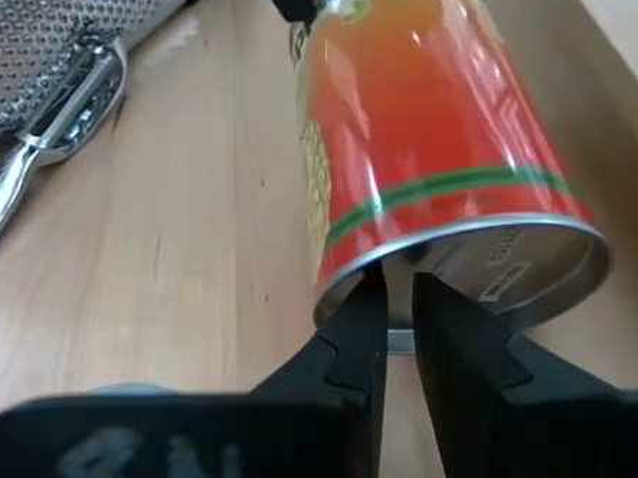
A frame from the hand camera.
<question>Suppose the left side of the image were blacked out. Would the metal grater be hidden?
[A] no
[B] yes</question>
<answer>[B]</answer>
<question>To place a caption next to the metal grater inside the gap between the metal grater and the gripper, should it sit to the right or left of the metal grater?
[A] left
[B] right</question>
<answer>[B]</answer>
